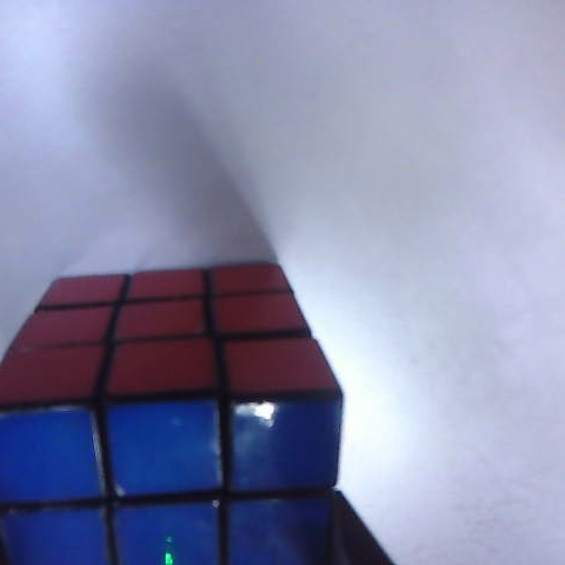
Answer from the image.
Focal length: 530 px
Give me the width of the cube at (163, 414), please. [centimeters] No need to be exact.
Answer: 2
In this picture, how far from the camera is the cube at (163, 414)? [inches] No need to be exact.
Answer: 3
